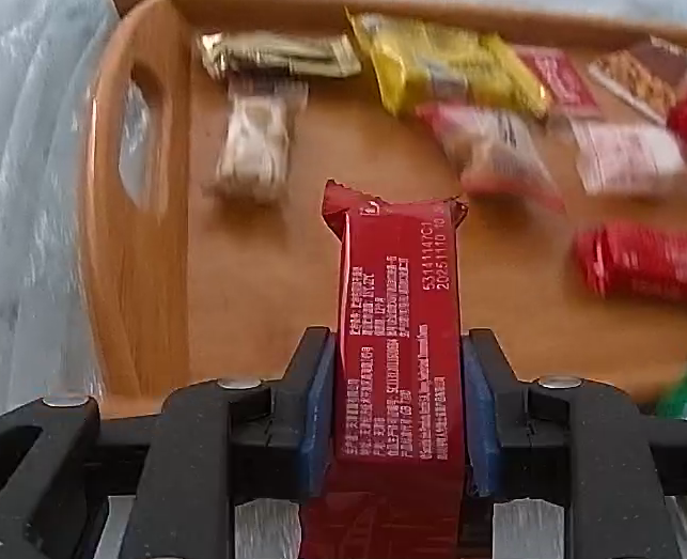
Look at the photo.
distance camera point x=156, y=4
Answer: 13.5 in.
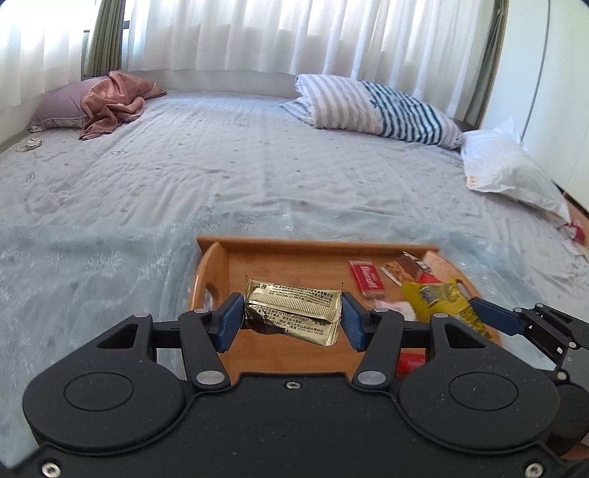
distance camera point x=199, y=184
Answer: 19.0 in.
